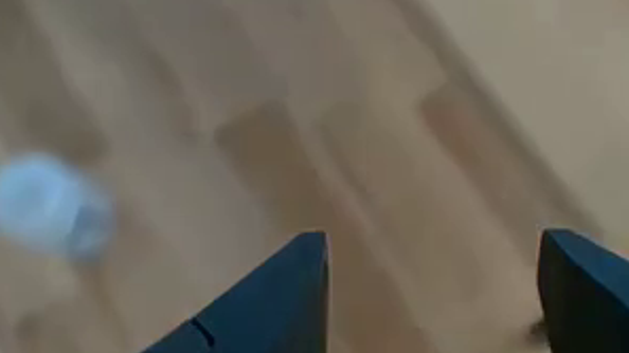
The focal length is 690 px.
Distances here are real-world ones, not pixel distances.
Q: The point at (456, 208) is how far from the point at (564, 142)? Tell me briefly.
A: approx 14.7 cm
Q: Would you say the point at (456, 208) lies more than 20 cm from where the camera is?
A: Yes
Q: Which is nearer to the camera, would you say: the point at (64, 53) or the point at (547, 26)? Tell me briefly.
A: Closer: the point at (547, 26)
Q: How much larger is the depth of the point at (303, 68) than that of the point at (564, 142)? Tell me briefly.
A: That's about 16.6 cm.
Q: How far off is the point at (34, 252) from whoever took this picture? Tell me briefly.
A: 33.6 cm or so.
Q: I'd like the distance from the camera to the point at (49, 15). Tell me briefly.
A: 36.6 cm, roughly.
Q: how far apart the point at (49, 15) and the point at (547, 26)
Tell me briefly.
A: approx 27.1 cm
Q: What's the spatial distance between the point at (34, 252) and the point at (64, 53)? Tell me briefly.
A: About 10.1 cm.
